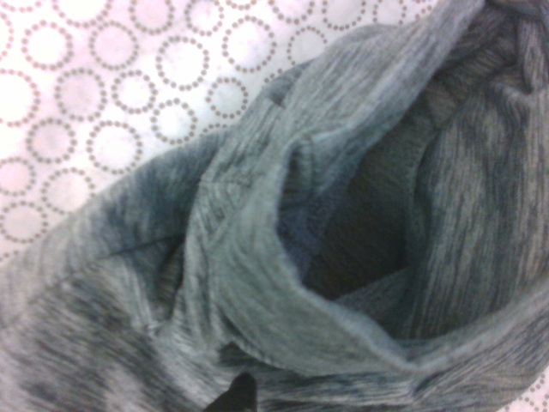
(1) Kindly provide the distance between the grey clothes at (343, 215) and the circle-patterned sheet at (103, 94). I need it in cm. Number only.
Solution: 9.9
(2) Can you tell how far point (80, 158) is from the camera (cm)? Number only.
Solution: 19.0
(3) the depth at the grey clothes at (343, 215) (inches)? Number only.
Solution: 7.9
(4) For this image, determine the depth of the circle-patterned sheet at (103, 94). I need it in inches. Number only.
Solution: 7.4
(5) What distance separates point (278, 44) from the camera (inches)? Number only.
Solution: 7.8
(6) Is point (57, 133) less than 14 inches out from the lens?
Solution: yep
